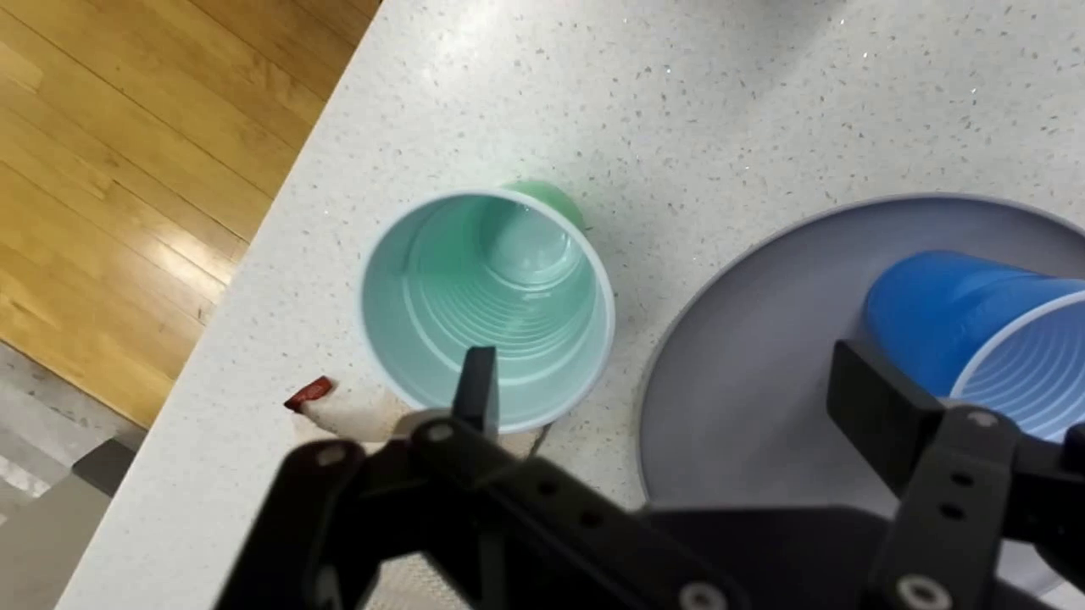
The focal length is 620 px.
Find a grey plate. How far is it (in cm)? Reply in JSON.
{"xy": [746, 406], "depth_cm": 34.2}
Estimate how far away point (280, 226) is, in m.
0.340
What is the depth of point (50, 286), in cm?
138.9
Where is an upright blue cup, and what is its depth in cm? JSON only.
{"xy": [942, 321], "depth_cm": 23.2}
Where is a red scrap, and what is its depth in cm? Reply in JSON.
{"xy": [308, 393], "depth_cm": 36.2}
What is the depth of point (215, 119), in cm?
121.6
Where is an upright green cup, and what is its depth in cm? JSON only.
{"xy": [501, 271], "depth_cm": 33.2}
